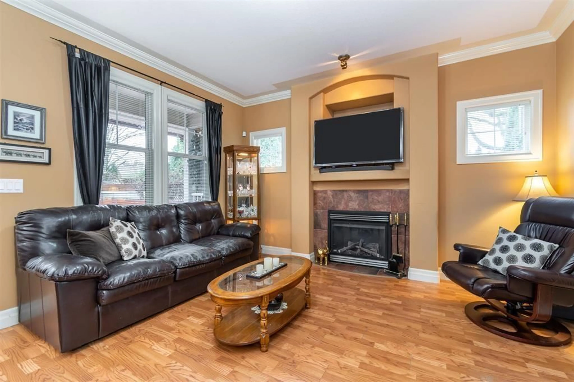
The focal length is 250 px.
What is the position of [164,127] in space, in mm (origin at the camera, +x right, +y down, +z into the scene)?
(-1800, -939, 3623)

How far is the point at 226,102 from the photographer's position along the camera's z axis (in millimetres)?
4715

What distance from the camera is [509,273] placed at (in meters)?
1.91

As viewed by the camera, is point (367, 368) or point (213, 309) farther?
point (213, 309)

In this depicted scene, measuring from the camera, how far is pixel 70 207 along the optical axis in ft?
8.16

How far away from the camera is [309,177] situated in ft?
14.0

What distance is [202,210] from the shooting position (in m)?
3.70

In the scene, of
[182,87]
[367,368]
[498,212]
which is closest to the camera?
[367,368]

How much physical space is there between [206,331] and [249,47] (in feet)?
10.6

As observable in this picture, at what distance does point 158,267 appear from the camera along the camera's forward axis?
91.4 inches

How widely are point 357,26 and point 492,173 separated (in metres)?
2.47

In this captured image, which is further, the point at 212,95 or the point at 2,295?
the point at 212,95

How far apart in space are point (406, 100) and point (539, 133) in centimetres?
156

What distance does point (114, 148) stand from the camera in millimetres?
3084

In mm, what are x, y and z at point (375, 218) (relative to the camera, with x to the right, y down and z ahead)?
(1393, 430, 3873)

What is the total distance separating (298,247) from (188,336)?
249 centimetres

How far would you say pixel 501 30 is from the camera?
2832mm

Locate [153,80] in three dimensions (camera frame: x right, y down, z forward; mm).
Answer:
(-1878, -1554, 3471)

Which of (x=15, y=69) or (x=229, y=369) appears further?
(x=15, y=69)

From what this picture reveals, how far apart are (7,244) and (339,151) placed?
13.0ft

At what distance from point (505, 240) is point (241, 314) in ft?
8.70

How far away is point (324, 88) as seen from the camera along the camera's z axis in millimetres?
4062

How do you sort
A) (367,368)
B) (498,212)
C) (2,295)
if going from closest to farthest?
(367,368), (2,295), (498,212)
